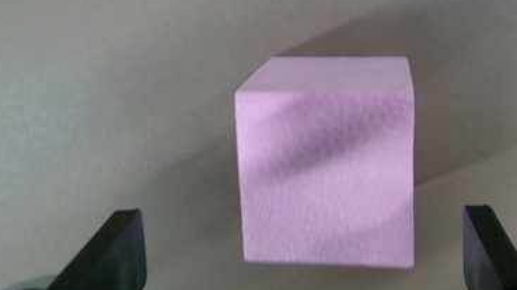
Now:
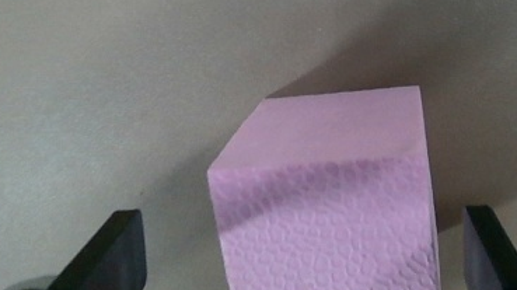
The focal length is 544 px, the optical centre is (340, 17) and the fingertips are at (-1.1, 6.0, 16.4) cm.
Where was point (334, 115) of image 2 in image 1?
[335, 69]
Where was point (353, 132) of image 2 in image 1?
[354, 79]
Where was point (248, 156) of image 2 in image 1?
[267, 87]
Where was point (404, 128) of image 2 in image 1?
[396, 78]
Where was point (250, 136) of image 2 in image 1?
[265, 76]
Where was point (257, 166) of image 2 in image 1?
[275, 92]
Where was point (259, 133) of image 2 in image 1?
[273, 76]
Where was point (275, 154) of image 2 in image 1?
[289, 87]
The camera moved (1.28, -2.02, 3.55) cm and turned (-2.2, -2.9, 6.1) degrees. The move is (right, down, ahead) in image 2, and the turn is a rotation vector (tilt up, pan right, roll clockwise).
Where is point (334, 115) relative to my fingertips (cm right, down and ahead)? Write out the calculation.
In image 1: (335, 69)
Lens distortion: small
Corrected for the turn = (335, 69) rotated by (2.2, 2.9, -6.1) degrees = (367, 47)
Shift in y = 47 - 115 = -68 px
Pixels from centre = 47 - 17 = 30 px
Depth = (focal length · move down - pixels from centre · move ahead) / shift = (544 · (-2.02) - 30 · 3.55) / (-68) = (-1098.88 - 106.5) / (-68) = -1205.38 / (-68) = 17.7 cm
Right of the camera = (x - centre x) · depth / focal length = (334 - 340) · 17.7 / 544 = -0.2 cm
Down from the camera = (y - centre y) · depth / focal length = (115 - 17) · 17.7 / 544 = 3.2 cm
Offset = (right, down, depth) - fingertips = (-0.2, 3.2, 17.7) - (-1.1, 6.0, 16.4) = (0.9, -2.8, 1.3) cm
Is that point where the fingertips would close? no
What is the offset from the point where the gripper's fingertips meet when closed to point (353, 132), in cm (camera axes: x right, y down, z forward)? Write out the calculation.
In image 1: (354, 79)
Lens distortion: small
Corrected for the turn = (354, 79) rotated by (2.2, 2.9, -6.1) degrees = (387, 55)
Shift in y = 55 - 132 = -77 px
Pixels from centre = 55 - 17 = 38 px
Depth = (focal length · move down - pixels from centre · move ahead) / shift = (544 · (-2.02) - 38 · 3.55) / (-77) = (-1098.88 - 134.9) / (-77) = -1233.78 / (-77) = 16.0 cm
Right of the camera = (x - centre x) · depth / focal length = (353 - 340) · 16.0 / 544 = 0.4 cm
Down from the camera = (y - centre y) · depth / focal length = (132 - 17) · 16.0 / 544 = 3.4 cm
Offset = (right, down, depth) - fingertips = (0.4, 3.4, 16.0) - (-1.1, 6.0, 16.4) = (1.5, -2.6, -0.4) cm
Is that point where the fingertips would close? no
